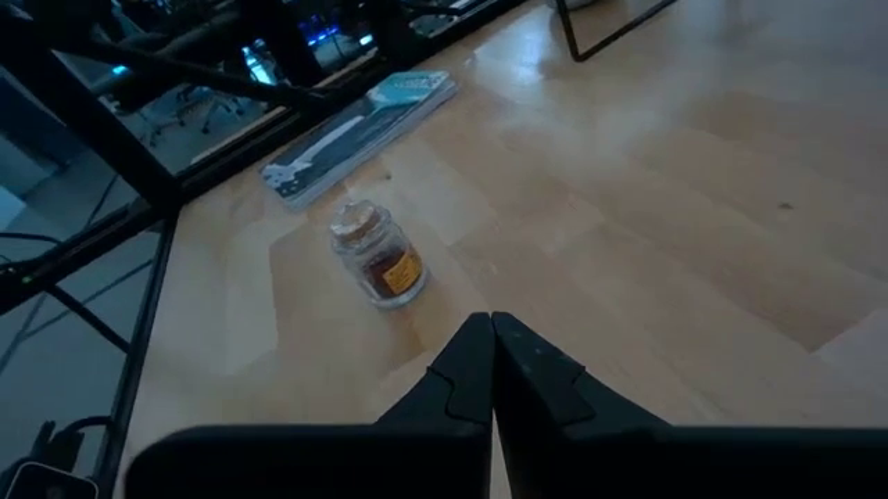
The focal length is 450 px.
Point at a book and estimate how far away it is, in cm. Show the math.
Pixel: (325, 154)
Edge pixels: (277, 191), (440, 70)
Apparent size = √((440 - 277)² + (191 - 70)²) = 203 px
Physical size ≈ 21.8 cm
Distance from the camera = focal length × physical size / apparent size = 450 × 21.8 / 203 = 48.3 cm
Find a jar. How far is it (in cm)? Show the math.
Pixel: (375, 250)
Edge pixels: (343, 206), (410, 298)
Apparent size = √((410 - 343)² + (298 - 206)²) = 114 px
Physical size ≈ 6.8 cm
Distance from the camera = focal length × physical size / apparent size = 450 × 6.8 / 114 = 26.8 cm
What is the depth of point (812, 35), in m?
0.303
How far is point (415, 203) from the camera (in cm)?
35.6
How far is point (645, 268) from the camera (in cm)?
22.5
